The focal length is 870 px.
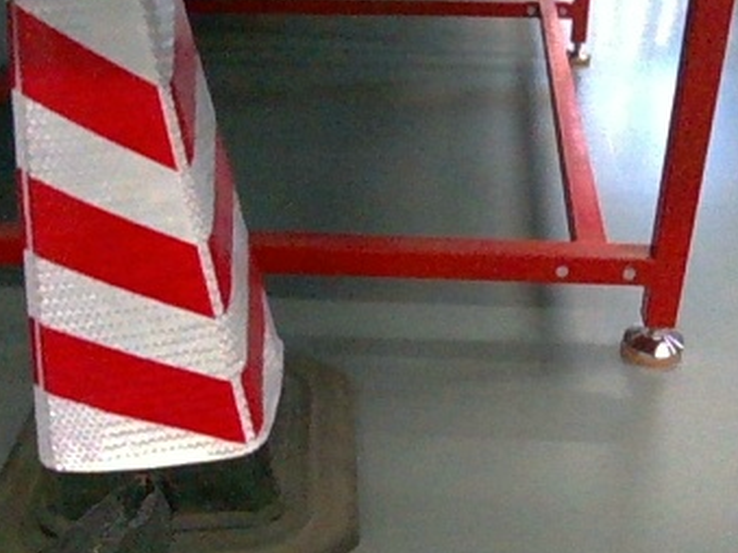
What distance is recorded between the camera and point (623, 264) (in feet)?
3.382

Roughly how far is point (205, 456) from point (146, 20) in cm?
38.2

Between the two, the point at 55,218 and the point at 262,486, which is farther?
the point at 262,486

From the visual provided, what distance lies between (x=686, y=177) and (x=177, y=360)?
23.20 inches

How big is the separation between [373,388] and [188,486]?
302 mm

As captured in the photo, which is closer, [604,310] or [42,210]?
[42,210]

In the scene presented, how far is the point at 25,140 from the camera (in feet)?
2.258

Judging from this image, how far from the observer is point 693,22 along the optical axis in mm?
884

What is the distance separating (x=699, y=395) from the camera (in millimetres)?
1021

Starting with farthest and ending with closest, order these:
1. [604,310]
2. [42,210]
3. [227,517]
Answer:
[604,310] > [227,517] > [42,210]

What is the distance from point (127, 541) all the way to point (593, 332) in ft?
3.641

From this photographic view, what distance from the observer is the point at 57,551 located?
89mm

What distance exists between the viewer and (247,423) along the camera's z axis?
801 mm

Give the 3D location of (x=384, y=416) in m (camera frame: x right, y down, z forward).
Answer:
(0.019, 0.164, 1.011)

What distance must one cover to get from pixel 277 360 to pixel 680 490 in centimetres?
44.3

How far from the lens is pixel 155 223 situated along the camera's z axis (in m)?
0.721

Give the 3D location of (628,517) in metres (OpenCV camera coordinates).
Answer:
(0.263, 0.245, 0.855)

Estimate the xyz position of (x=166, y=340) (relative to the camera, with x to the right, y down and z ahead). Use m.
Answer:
(-0.172, 0.056, 0.761)

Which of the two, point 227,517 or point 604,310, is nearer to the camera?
point 227,517

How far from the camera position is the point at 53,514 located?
32.85 inches

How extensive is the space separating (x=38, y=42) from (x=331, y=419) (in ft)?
1.622

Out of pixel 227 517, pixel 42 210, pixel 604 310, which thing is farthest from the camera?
pixel 604 310

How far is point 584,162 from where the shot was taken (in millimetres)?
1292
